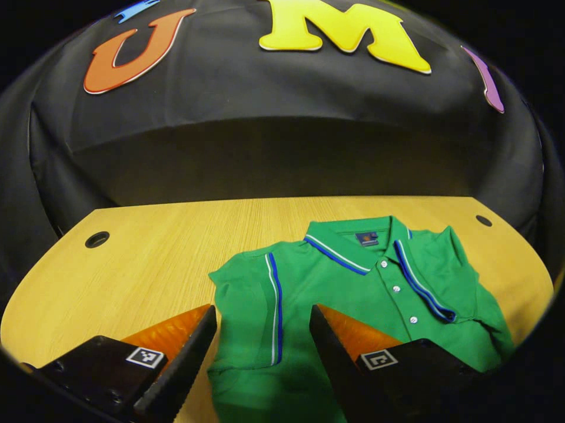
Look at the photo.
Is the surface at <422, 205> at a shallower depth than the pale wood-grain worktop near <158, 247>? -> Nope.
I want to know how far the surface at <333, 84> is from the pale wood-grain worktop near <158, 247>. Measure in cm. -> Approx. 38.9 centimetres.
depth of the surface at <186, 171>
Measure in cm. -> Approx. 30.3 centimetres.
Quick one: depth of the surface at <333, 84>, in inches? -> Approx. 9.1 inches.
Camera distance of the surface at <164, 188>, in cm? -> Approx. 31.6 centimetres.
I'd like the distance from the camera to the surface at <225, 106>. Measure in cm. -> Approx. 24.1 centimetres.
